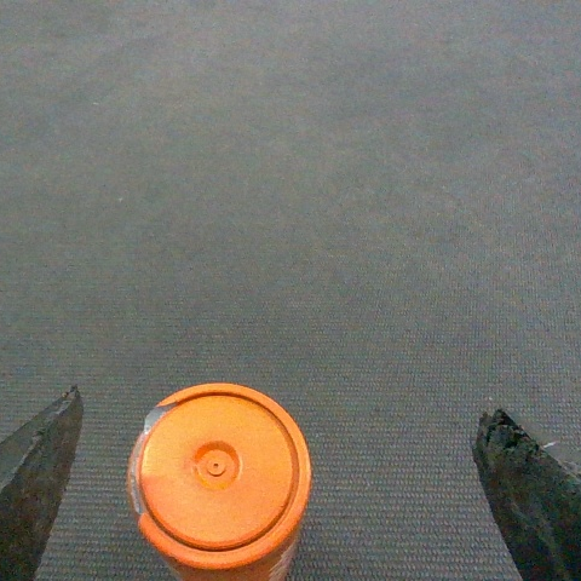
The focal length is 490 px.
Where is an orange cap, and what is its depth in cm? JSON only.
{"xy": [220, 466], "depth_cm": 11.6}
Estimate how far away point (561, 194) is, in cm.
31.9
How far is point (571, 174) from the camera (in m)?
0.334
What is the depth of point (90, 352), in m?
0.244
